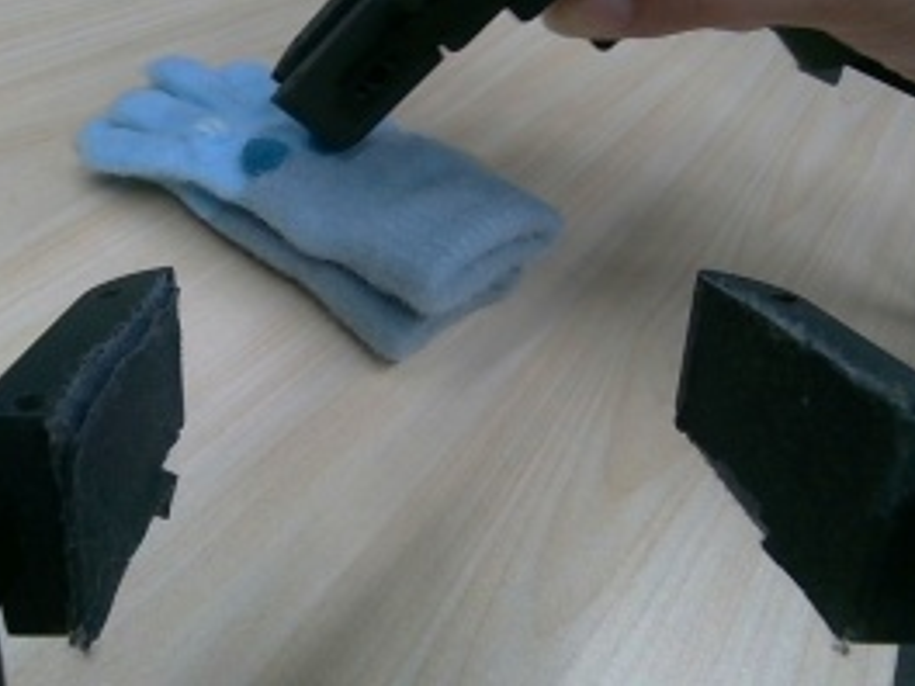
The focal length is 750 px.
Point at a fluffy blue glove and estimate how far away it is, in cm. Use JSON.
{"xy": [407, 233], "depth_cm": 18.8}
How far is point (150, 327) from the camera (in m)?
0.087
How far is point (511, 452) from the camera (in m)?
0.182
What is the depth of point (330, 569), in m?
0.152
